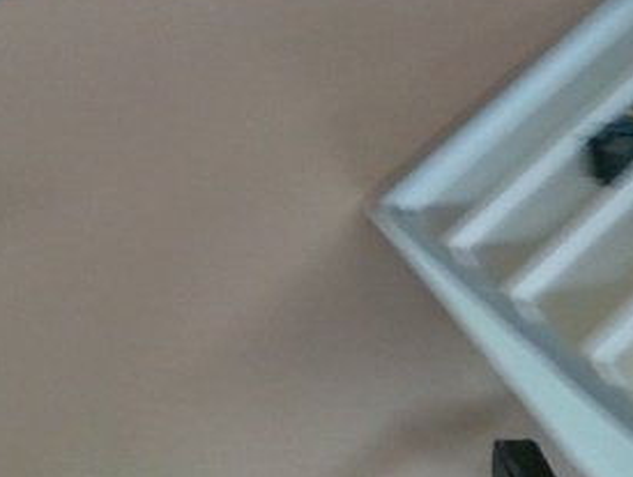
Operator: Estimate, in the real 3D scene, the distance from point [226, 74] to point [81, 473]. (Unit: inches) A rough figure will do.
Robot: Around 12 inches, point to point.
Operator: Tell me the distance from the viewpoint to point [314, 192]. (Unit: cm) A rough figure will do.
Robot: Approximately 61 centimetres.
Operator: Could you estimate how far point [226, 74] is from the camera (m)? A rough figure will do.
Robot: That's 0.55 metres.
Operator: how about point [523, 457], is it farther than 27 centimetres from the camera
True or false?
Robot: False
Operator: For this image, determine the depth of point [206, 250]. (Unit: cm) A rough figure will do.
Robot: Somewhere near 60 centimetres.
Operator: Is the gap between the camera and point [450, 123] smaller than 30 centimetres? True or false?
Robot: False
